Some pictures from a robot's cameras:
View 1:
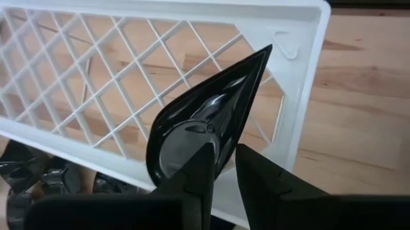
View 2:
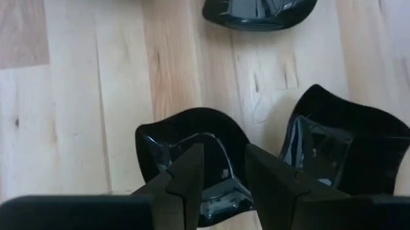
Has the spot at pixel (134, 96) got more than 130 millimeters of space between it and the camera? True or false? True.
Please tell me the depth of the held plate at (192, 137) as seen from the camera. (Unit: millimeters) 170
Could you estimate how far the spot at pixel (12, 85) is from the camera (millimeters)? 185
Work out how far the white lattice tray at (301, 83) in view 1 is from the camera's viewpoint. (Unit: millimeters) 126
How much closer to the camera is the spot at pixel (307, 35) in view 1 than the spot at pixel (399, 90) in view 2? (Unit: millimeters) 63
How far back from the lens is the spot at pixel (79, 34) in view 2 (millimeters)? 188
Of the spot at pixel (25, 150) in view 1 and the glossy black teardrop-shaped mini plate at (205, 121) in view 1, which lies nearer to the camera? glossy black teardrop-shaped mini plate at (205, 121) in view 1
